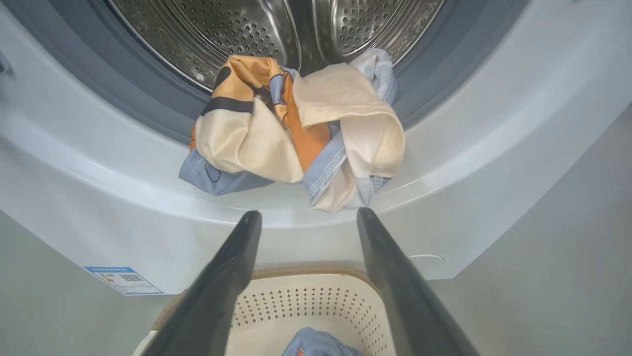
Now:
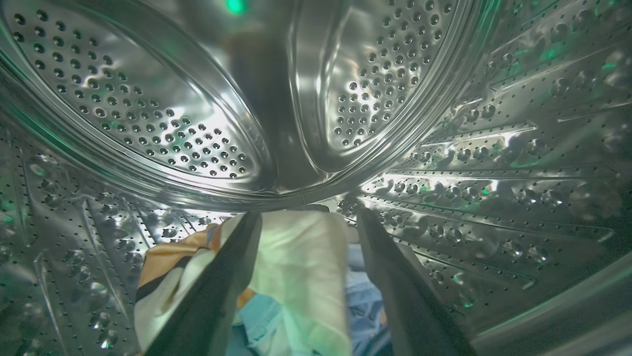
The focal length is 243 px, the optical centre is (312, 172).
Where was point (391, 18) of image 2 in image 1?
out of view
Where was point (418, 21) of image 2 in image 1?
out of view
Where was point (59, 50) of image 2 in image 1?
out of view
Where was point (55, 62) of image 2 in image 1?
out of view
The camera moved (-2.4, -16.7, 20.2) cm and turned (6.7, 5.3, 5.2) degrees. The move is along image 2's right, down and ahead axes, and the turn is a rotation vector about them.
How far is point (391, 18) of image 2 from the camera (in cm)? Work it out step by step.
Match in image 1: out of view, so can't triangulate
Depth ~ 22.3 cm
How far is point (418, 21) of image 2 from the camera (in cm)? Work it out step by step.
Match in image 1: out of view, so can't triangulate
Depth ~ 22.7 cm
